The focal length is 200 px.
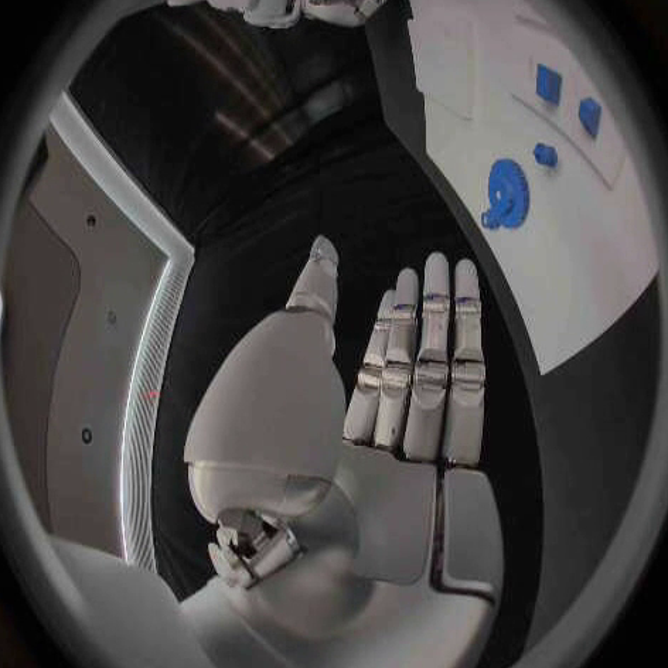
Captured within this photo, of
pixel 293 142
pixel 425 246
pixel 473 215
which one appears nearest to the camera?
pixel 473 215

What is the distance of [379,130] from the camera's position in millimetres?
849

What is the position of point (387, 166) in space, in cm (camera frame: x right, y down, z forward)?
(29.0, -73.6, 88.2)

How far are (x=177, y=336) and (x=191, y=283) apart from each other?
0.349m

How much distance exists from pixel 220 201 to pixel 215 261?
36.0cm

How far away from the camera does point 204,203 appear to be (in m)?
1.108

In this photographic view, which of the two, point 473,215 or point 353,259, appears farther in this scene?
point 353,259

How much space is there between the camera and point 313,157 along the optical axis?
1.000m

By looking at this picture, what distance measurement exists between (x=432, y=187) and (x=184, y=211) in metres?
1.670

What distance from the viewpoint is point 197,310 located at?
107.4 cm

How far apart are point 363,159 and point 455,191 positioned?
37.08 inches

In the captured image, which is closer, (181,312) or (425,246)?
(425,246)

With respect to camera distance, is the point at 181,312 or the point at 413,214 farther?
the point at 181,312

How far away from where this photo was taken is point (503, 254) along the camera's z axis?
180 mm

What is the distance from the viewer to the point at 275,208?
1092 millimetres

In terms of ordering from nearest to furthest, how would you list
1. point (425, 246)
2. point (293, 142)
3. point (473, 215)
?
1. point (473, 215)
2. point (425, 246)
3. point (293, 142)

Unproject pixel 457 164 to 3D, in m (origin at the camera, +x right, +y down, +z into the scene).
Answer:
(0.196, -0.214, 0.223)

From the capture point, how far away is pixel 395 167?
2.814 ft

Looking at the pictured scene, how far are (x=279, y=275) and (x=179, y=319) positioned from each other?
93.7cm

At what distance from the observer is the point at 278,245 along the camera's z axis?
3.140 ft

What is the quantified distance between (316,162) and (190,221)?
106.1 cm

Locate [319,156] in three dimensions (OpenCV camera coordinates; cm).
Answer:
(-9.2, -87.6, 99.6)

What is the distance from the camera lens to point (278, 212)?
1.062 meters
